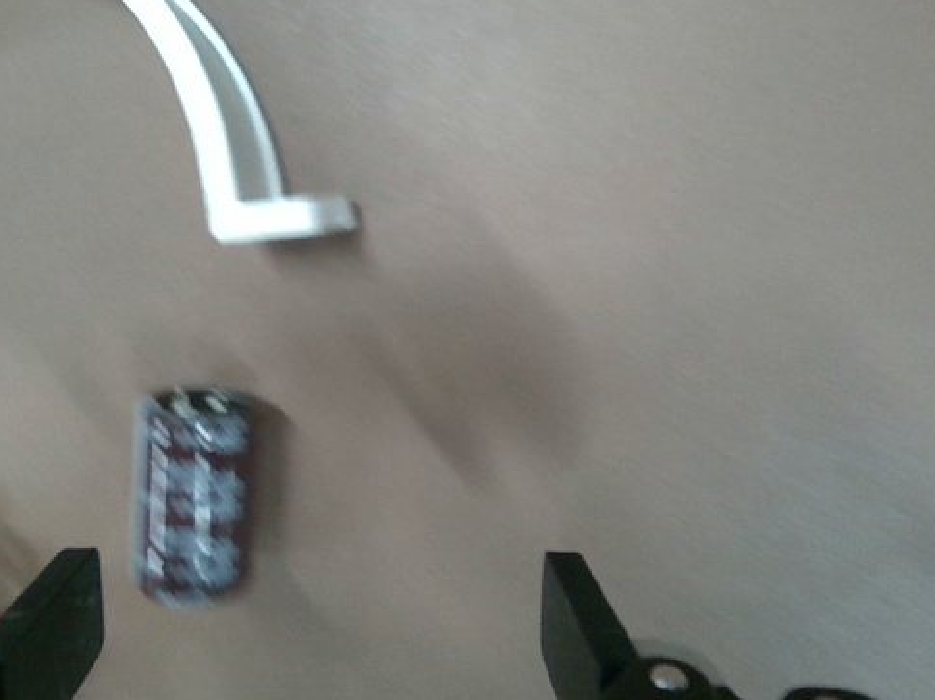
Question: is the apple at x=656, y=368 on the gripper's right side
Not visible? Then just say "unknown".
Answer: unknown

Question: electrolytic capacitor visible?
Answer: yes

